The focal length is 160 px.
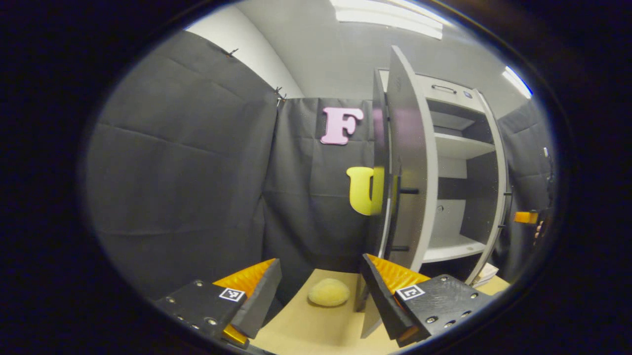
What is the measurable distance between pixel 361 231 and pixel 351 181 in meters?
0.338

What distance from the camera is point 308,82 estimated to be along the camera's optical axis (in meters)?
2.120

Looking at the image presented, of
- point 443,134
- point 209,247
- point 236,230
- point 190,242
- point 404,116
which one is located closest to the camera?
point 404,116

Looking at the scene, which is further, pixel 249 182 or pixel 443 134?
pixel 249 182

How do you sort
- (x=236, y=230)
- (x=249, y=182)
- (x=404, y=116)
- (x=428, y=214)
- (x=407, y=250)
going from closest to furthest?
(x=428, y=214) < (x=407, y=250) < (x=404, y=116) < (x=236, y=230) < (x=249, y=182)

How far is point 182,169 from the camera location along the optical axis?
1.491ft

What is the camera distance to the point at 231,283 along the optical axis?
0.260 ft

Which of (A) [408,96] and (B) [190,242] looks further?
(B) [190,242]

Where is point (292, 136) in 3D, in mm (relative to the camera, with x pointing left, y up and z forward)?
(151, 324, 998)

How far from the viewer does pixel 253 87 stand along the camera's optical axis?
2.608 feet

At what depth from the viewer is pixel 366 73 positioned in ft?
5.508

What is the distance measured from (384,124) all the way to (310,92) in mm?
2567

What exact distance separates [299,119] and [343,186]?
60.4cm

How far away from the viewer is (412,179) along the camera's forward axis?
0.752ft

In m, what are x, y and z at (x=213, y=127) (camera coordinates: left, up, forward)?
(0.472, 0.277, 0.583)

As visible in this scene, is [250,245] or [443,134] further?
[250,245]

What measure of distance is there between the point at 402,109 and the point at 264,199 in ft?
2.905

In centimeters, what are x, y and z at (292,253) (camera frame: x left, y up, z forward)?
(14.5, -52.7, 89.4)

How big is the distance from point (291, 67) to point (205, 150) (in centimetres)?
211.5

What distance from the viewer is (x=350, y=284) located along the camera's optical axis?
675 millimetres

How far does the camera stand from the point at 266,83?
91.6 cm

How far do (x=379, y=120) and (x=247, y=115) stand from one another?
2.384ft

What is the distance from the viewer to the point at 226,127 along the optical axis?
66.1cm
